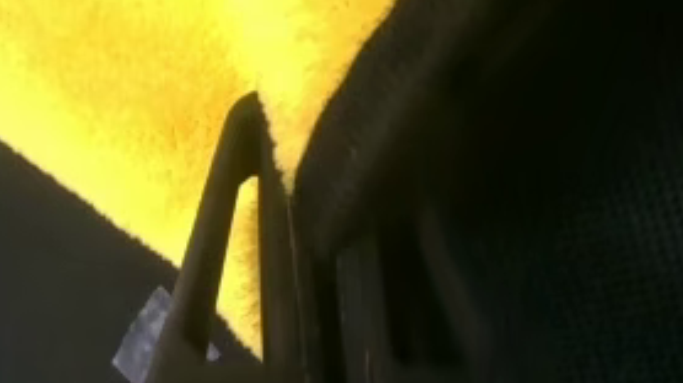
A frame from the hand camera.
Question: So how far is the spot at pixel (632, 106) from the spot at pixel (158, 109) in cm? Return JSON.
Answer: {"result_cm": 8.0}

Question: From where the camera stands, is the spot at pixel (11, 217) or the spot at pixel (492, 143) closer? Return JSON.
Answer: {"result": "spot at pixel (492, 143)"}

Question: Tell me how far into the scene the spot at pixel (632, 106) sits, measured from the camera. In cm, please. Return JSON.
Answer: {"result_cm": 12.3}

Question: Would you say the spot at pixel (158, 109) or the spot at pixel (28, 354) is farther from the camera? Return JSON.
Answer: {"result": "spot at pixel (28, 354)"}

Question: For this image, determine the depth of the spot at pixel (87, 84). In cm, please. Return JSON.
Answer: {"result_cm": 15.1}

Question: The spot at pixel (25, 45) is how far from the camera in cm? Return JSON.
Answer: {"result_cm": 15.6}

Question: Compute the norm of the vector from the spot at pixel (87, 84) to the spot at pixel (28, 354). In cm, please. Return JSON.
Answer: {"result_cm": 7.4}

